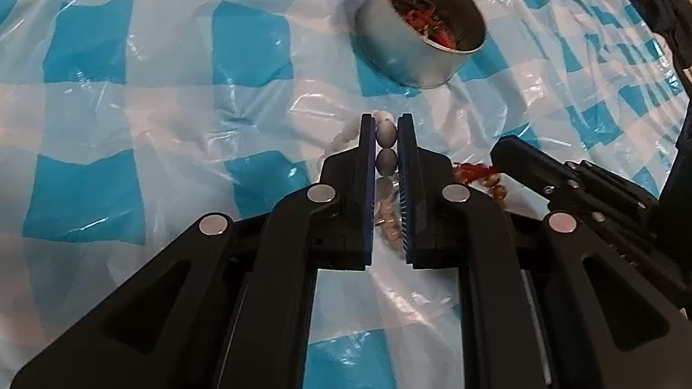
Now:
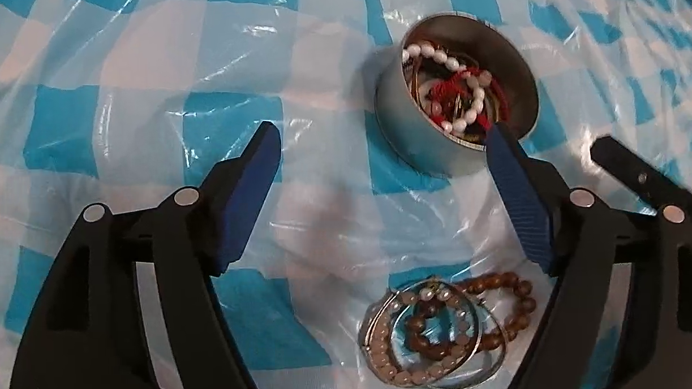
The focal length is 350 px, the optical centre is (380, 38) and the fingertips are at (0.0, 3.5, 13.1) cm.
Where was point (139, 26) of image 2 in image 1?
out of view
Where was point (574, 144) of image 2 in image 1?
[514, 71]
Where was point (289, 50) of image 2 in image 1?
out of view
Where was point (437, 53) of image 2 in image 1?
out of view
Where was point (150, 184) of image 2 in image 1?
[180, 83]
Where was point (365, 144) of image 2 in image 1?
[352, 57]
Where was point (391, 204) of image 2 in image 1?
[378, 103]
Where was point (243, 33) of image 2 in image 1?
out of view
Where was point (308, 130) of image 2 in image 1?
[308, 43]
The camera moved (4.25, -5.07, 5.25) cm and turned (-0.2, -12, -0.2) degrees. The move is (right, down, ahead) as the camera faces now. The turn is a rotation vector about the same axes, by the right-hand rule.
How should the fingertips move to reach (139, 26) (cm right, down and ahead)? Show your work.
Match in image 1: out of view, so can't triangulate
Estimated depth ~ 16.3 cm
Right of the camera ~ -13.6 cm
Down from the camera ~ -0.7 cm
Offset = (right, down, depth) - fingertips = (-13.6, -0.7, 16.3) - (0.0, 3.5, 13.1) = (-13.6, -4.2, 3.2) cm
Between the fingers? no
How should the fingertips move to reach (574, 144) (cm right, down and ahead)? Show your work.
Match in image 1: (514, 71)
Lens distortion: too large to triangulate
Estimated depth ~ 22.8 cm
Right of the camera ~ 14.7 cm
Down from the camera ~ 8.1 cm
Offset = (right, down, depth) - fingertips = (14.7, 8.1, 22.8) - (0.0, 3.5, 13.1) = (14.7, 4.6, 9.7) cm
Between the fingers? no
